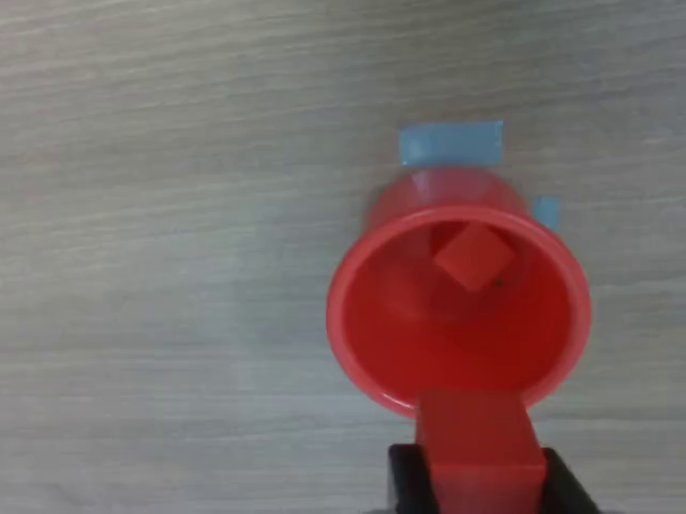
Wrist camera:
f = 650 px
Find the depth of the surface at [219, 353].
A) 35cm
B) 66cm
A
Find the depth of the surface at [345, 205].
A) 30cm
B) 15cm
A
Find the depth of the surface at [538, 119].
A) 16cm
B) 28cm
B
Find the depth of the surface at [243, 304].
A) 61cm
B) 202cm
C) 33cm
D) 111cm
C
Find the depth of the surface at [288, 253].
A) 20cm
B) 32cm
B
Find the depth of the surface at [197, 238].
A) 8cm
B) 63cm
C) 32cm
D) 16cm
C
Quick one: depth of the surface at [60, 243]?
A) 63cm
B) 33cm
B
Next, the distance between the surface at [60, 243] and the surface at [243, 304].
A) 15cm
B) 24cm
C) 10cm
D) 39cm
C
